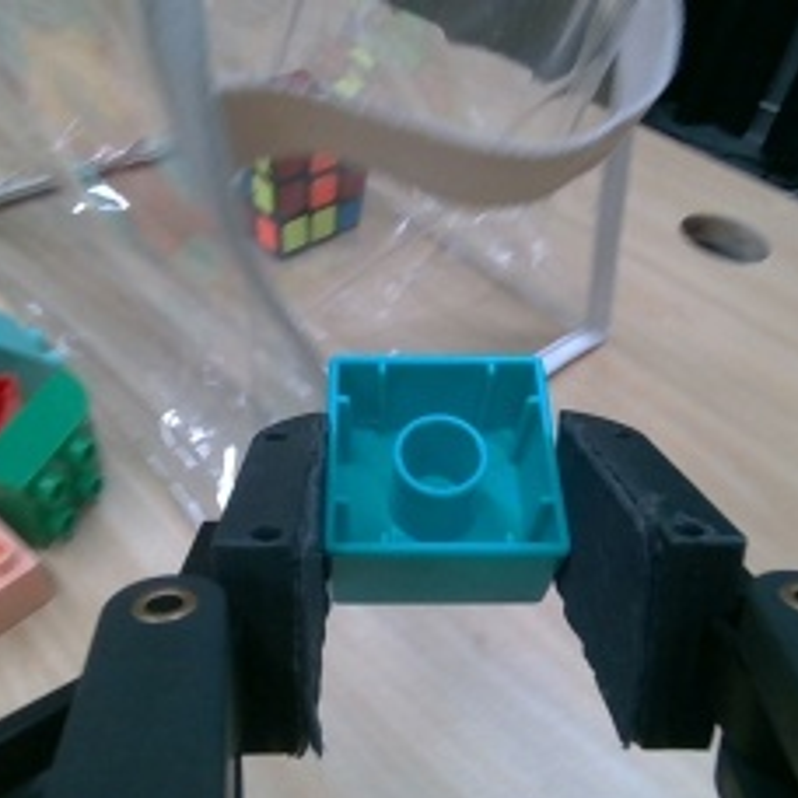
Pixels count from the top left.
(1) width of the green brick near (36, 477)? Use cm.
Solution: Something like 3.7 centimeters.
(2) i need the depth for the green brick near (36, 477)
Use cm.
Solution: It's 22.0 centimeters away.
